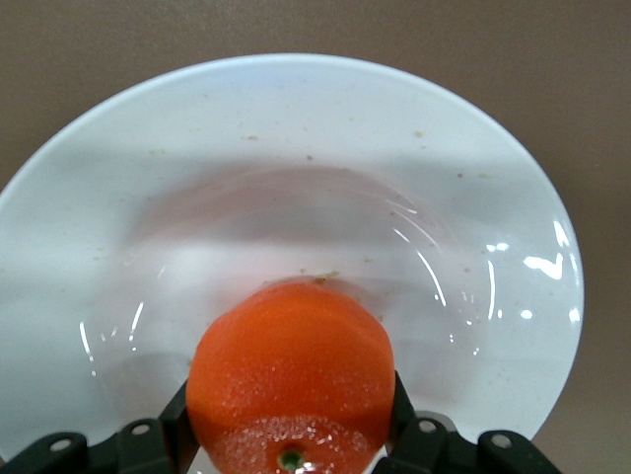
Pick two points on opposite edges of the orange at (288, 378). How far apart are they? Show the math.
Real size ~ 6.7 cm
Endpoints: (188, 378), (394, 378)
Apparent size = 394 - 188 = 206 px
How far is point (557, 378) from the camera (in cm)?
15.2
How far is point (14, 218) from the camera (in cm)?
11.4
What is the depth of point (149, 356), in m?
0.166
